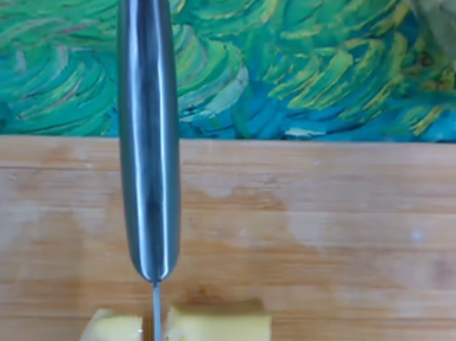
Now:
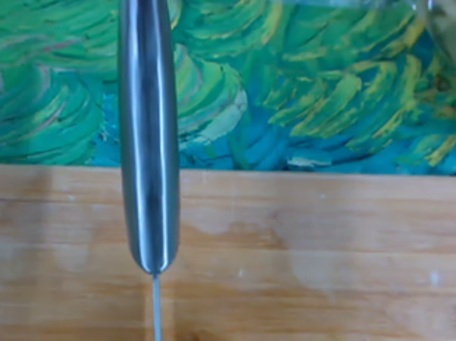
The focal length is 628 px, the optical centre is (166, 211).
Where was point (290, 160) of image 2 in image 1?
[288, 131]
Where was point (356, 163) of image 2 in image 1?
[347, 132]
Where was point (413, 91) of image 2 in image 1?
[400, 66]
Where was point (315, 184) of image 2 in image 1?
[310, 152]
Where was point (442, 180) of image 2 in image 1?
[425, 147]
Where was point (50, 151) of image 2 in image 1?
[69, 123]
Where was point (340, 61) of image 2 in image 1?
[333, 39]
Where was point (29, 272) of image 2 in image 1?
[53, 233]
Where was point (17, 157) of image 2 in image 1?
[39, 130]
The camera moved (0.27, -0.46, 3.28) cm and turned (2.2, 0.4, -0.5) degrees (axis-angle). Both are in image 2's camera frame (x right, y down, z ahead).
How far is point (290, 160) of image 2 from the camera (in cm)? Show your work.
Same point in image 1: (288, 131)
Lens distortion: small
With the camera's turn undone = (288, 131) rotated by (-2.2, -0.4, 0.5) degrees = (284, 157)
Shift in x = 284 − 290 = -6 px, too small to triangulate
Depth ≈ 31.1 cm
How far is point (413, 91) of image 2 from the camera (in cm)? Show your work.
Same point in image 1: (400, 66)
Lens distortion: small
With the camera's turn undone = (400, 66) rotated by (-2.2, -0.4, 0.5) degrees = (394, 94)
Shift in x = 394 − 413 = -19 px
Pixels from centre = 394 − 166 = 228 px
Depth = (focal length × move right − pixels from centre × move ahead) ÷ shift = (628 × 0.27 − 228 × 3.28) ÷ (-19) = (169.56 − 747.84) ÷ (-19) = -578.28 ÷ (-19) = 30.4 cm
